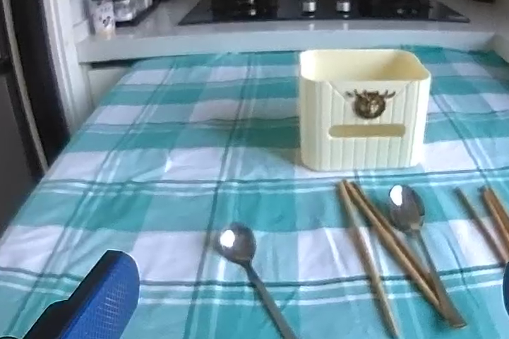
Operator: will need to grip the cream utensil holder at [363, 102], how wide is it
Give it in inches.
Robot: 6.2 inches
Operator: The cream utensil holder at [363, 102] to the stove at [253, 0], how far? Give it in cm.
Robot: 75.6 centimeters
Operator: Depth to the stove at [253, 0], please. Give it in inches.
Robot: 45.6 inches
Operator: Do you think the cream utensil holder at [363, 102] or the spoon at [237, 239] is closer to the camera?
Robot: The spoon
